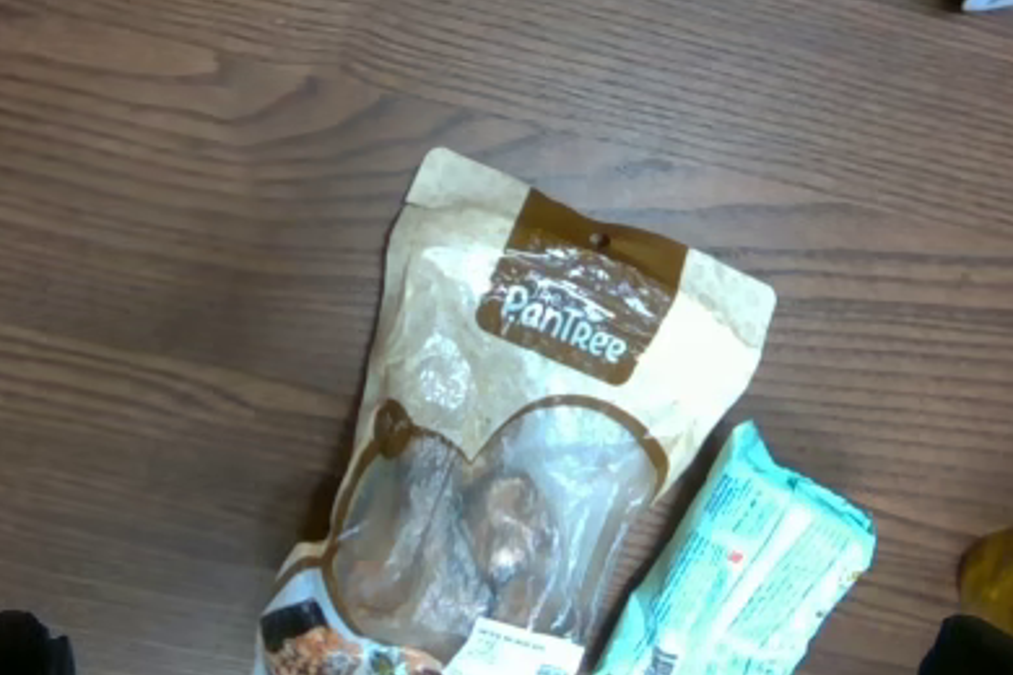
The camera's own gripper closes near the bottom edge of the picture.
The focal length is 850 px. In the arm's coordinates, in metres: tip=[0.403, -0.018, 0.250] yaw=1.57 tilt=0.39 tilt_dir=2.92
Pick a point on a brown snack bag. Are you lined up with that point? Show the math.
Brown snack bag: at (570, 333)
Where the gripper would land: (411, 407)
Gap right in the picture ≈ 0.064 m
Gap up in the picture ≈ 0.028 m
Picture right, in the arm's axes = (cos(yaw), sin(yaw)) = (cos(1.57), sin(1.57)) = (0.001, 1.000)
Picture up, in the arm's axes = (-sin(yaw), cos(yaw)) = (-1.000, 0.001)
Move = gap right × picture right + gap up × picture up = 0.064 × (0.001, 1.000) + 0.028 × (-1.000, 0.001) = (-0.028, 0.064) m
Goal = tip + move = (0.403, -0.018) + (-0.028, 0.064) = (0.375, 0.046) m
Distance to move = √((-0.028)² + 0.064²) = 0.070 m
Lined up (within 0.02 m)? 0.070 ≥ 0.02, so no
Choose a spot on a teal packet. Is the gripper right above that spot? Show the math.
Teal packet: at (759, 567)
Where the gripper would land: (411, 407)
Gap right in the picture ≈ 0.141 m
Gap up in the picture ≈ -0.065 m
Picture right, in the arm's axes = (cos(yaw), sin(yaw)) = (cos(1.57), sin(1.57)) = (0.001, 1.000)
Picture up, in the arm's axes = (-sin(yaw), cos(yaw)) = (-1.000, 0.001)
Move = gap right × picture right + gap up × picture up = 0.141 × (0.001, 1.000) + (-0.065) × (-1.000, 0.001) = (0.065, 0.141) m
Goal = tip + move = (0.403, -0.018) + (0.065, 0.141) = (0.468, 0.123) m
Distance to move = √(0.065² + 0.141²) = 0.155 m
Lined up (within 0.02 m)? 0.155 ≥ 0.02, so no
